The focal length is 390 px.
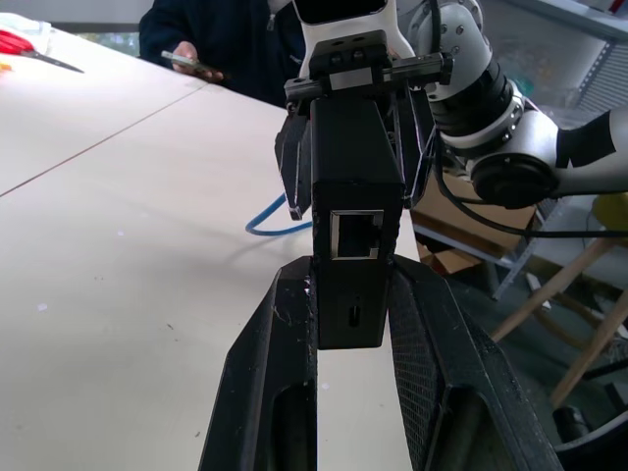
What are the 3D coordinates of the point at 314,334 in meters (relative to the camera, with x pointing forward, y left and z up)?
(0.072, 0.000, -0.017)

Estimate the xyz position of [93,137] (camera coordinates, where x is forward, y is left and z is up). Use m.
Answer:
(0.412, 0.238, 0.110)

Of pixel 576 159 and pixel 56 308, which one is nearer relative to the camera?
pixel 56 308

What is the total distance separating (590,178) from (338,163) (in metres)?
0.286

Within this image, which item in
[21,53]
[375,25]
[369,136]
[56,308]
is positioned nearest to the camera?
[369,136]

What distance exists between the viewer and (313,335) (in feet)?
0.230

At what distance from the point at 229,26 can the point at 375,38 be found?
2.699 ft

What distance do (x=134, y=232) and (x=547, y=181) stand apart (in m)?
0.325

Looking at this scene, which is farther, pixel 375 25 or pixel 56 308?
pixel 56 308

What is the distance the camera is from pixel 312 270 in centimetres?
9.3

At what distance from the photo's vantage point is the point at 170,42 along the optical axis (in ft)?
2.724

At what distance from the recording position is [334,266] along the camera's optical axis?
9.4 centimetres

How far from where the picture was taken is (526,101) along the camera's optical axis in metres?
0.298

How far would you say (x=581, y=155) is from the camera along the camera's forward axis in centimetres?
29.3

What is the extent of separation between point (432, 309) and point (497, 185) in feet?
0.870

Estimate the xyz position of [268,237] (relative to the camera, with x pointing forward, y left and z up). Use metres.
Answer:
(0.366, 0.044, 0.002)

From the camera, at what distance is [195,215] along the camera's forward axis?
1.176 ft

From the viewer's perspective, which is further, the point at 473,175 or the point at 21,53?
the point at 21,53

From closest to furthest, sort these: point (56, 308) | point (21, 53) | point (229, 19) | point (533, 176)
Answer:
point (56, 308)
point (533, 176)
point (21, 53)
point (229, 19)

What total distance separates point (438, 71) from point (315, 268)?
0.102 meters

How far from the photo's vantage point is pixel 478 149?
0.294m

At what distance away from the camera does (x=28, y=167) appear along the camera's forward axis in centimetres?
33.5
